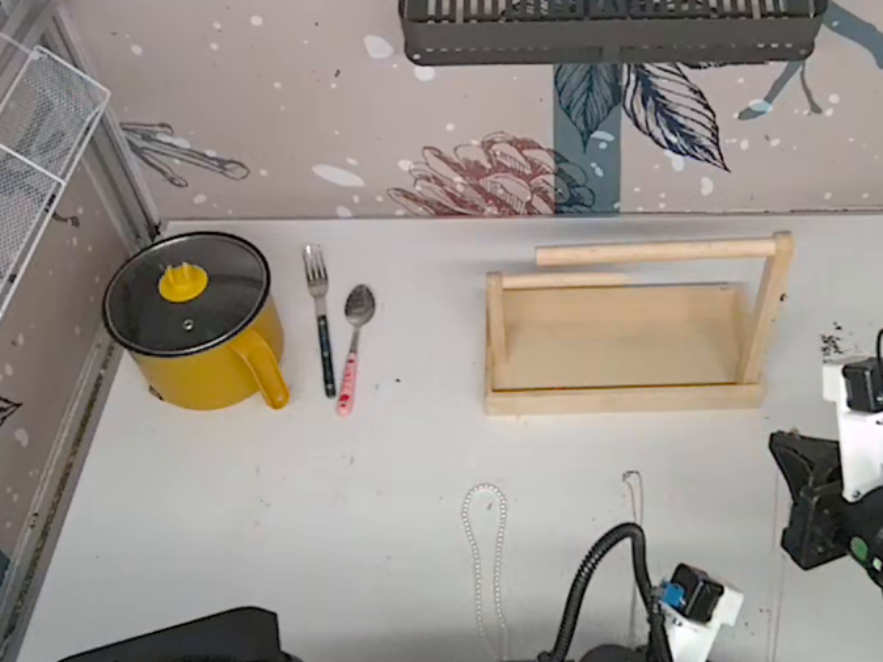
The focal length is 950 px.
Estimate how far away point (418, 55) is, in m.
0.923
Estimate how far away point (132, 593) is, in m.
0.929
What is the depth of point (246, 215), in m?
1.259
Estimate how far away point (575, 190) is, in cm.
124.4
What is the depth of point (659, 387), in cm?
104.7
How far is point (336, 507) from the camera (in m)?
0.977
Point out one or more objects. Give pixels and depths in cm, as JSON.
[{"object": "spoon with pink handle", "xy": [360, 303], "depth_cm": 113.0}, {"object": "fork with green handle", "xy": [313, 257], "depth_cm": 117.8}, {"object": "yellow pot with glass lid", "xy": [202, 319], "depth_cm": 97.6}]
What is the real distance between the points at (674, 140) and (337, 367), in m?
0.499
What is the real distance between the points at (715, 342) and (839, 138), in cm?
31.4
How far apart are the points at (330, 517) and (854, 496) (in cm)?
55.0
